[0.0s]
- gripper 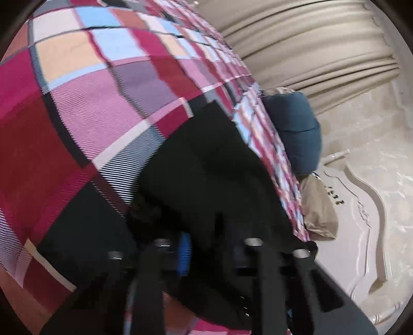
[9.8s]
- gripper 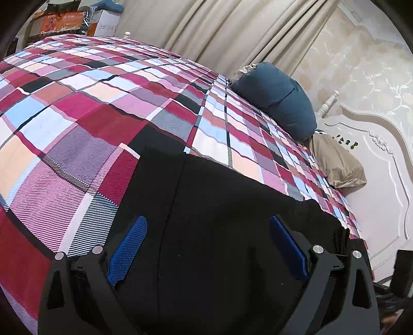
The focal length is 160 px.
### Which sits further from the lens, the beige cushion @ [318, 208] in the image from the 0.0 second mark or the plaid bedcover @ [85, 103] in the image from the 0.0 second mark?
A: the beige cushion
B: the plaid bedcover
A: the beige cushion

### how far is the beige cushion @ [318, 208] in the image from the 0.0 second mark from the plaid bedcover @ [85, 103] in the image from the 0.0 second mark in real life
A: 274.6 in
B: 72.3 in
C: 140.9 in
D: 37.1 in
D: 37.1 in

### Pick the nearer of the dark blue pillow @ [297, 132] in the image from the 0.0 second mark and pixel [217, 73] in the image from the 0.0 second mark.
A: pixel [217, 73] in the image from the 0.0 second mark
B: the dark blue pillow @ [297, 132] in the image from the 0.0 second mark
A: pixel [217, 73] in the image from the 0.0 second mark

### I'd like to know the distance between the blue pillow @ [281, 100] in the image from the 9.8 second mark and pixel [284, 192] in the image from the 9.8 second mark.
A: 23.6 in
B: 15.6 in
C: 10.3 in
A: 23.6 in

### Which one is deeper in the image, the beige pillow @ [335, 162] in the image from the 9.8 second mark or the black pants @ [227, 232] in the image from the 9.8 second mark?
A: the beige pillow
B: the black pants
A: the beige pillow

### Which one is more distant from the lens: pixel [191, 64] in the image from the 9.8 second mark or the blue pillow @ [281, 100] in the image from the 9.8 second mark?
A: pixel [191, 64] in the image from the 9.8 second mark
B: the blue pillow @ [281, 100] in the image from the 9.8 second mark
A: pixel [191, 64] in the image from the 9.8 second mark

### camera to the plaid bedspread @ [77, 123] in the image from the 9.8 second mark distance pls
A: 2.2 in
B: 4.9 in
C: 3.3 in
B: 4.9 in

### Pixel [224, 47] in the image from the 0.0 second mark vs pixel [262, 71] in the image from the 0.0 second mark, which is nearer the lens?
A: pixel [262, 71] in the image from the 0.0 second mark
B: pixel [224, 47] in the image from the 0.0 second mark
B: pixel [224, 47] in the image from the 0.0 second mark

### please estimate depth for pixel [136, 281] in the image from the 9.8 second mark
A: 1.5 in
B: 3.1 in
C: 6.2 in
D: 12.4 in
B: 3.1 in

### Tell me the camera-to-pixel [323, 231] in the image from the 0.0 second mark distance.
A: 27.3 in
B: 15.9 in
A: 27.3 in

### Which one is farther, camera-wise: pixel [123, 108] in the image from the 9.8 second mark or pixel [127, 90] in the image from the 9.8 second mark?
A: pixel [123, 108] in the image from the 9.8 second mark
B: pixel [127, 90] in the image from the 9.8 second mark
B: pixel [127, 90] in the image from the 9.8 second mark

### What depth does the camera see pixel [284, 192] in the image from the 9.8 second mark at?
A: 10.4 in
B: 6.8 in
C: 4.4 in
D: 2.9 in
A: 10.4 in

